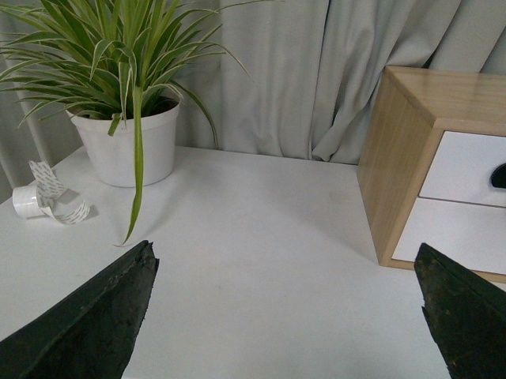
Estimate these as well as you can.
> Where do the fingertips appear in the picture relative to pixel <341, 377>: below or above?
In the picture, the fingertips are above pixel <341, 377>.
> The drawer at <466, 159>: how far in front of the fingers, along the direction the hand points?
Around 0.214 meters forward.
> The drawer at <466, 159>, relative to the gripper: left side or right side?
I'm going with right.
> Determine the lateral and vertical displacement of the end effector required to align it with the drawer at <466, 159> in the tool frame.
Move 0.208 meters right and 0.062 meters down.
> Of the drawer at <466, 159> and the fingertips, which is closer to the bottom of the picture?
The fingertips are closer to the bottom edge than the drawer at <466, 159>.
